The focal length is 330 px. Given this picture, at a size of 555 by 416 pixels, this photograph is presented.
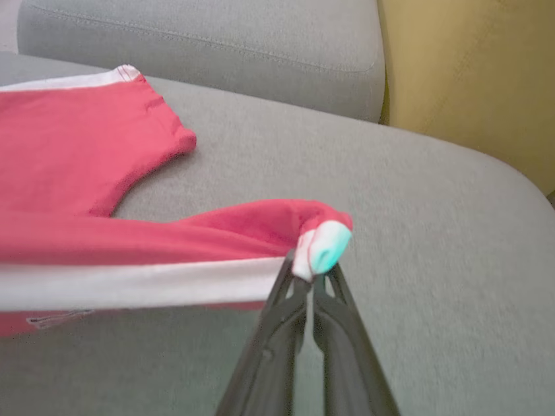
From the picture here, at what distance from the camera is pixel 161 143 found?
10.91 inches

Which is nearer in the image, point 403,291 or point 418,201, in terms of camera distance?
point 403,291

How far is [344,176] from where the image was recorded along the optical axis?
31.0 cm

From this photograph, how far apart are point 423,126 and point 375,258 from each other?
30.4cm

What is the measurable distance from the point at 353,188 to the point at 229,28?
1.128ft

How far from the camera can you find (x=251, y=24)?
0.508 meters

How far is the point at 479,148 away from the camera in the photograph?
1.507 ft

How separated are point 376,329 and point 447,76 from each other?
36.2 cm

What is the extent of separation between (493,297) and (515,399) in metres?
0.078

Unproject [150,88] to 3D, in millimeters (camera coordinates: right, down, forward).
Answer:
(-117, -111, 320)

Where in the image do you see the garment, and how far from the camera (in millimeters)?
[34, 165], 244 millimeters

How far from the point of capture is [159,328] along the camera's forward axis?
19.4 cm

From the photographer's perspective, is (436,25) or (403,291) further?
(436,25)

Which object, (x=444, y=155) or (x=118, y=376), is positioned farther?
(x=444, y=155)

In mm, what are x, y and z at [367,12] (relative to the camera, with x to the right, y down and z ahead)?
(177, -382, 644)

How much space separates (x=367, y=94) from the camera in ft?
1.732

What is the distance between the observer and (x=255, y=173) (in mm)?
290

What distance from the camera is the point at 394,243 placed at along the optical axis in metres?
0.264
